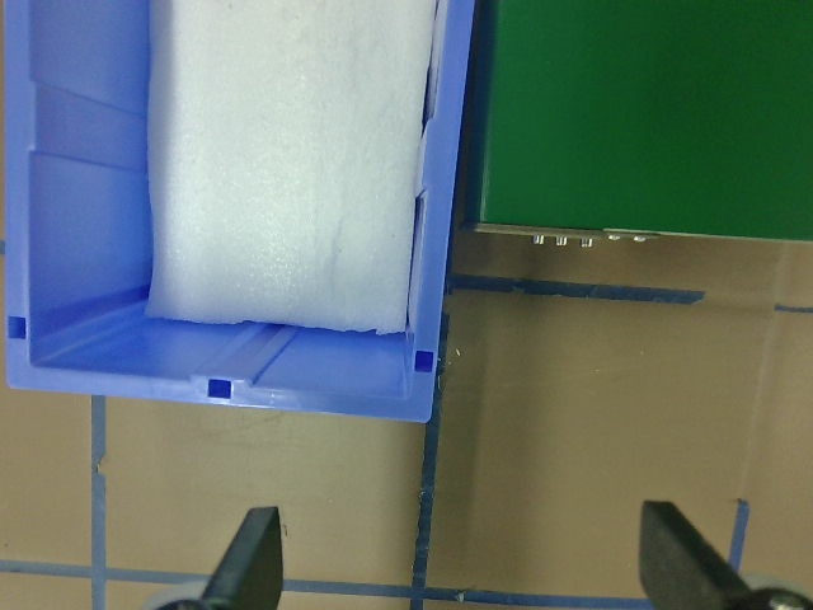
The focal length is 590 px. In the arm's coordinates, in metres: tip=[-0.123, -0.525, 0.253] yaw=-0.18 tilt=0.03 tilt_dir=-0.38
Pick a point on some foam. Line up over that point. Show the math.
Foam: at (286, 102)
Going straight down, the gripper lands at: (431, 396)
Error right in the image ≈ -0.080 m
Error up in the image ≈ 0.160 m
Image right, in the arm's axes = (cos(yaw), sin(yaw)) = (cos(-0.18), sin(-0.18)) = (0.984, -0.179)
Image up, in the arm's axes = (-sin(yaw), cos(yaw)) = (0.179, 0.984)
Move = error right * image right + error up * image up = -0.080 * (0.984, -0.179) + 0.160 * (0.179, 0.984) = (-0.050, 0.172) m
New position = tip + move = (-0.123, -0.525) + (-0.050, 0.172) = (-0.173, -0.353) m
Length of the move = sqrt((-0.050)^2 + 0.172^2) = 0.179 m
Already lined up (within 0.02 m)? 0.179 >= 0.02, so no
